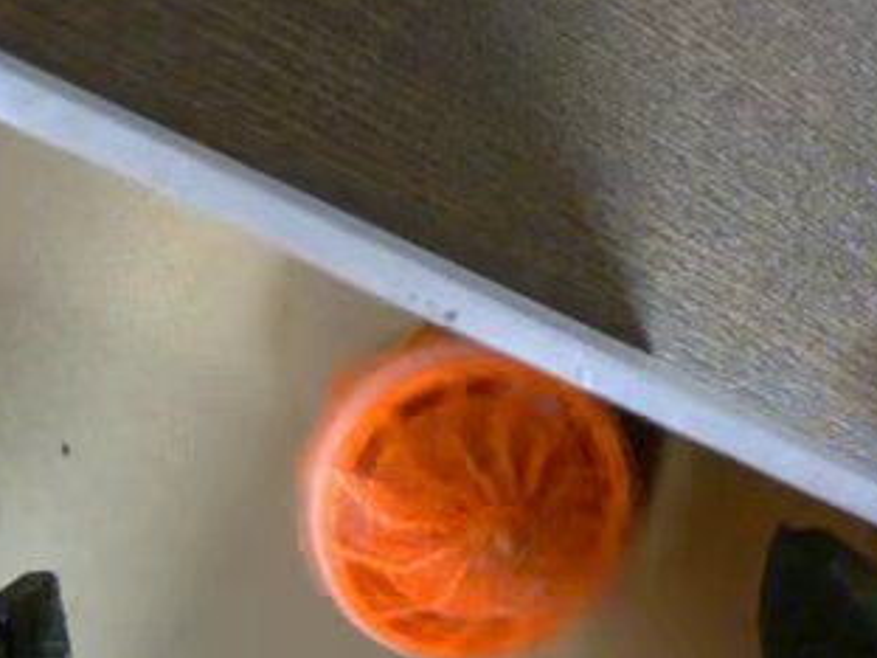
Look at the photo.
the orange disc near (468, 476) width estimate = 5.1 centimeters.
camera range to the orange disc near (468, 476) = 14.0 centimeters.
